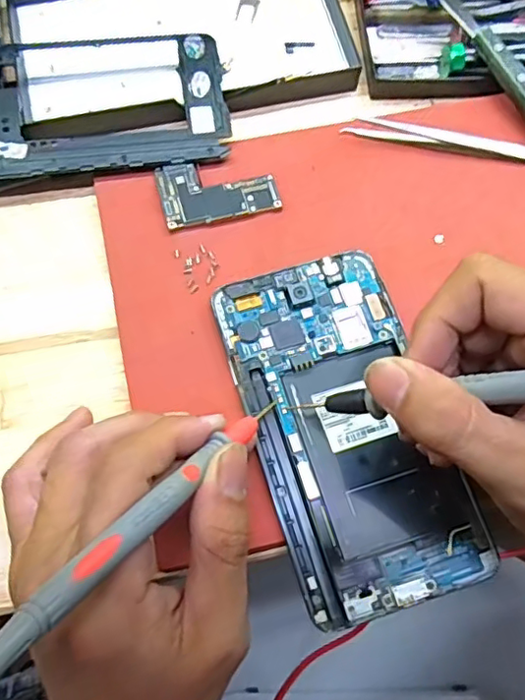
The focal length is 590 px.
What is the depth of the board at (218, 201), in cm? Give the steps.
Edge pixels: (160, 201), (274, 179)
True size across the view: about 5.7 cm
Size in pixels = sqrt((274 - 160)^2 + (201 - 179)^2) = 116 px
Distance from the camera = focal length * true size / size in pixels = 590 * 5.7 / 116 = 29.0 cm
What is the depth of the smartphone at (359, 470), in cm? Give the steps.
Edge pixels: (296, 265), (412, 607)
True size across the view: about 15.3 cm
Size in pixels = sqrt((412 - 296)^2 + (607 - 265)^2) = 361 px
Distance from the camera = focal length * true size / size in pixels = 590 * 15.3 / 361 = 25.0 cm
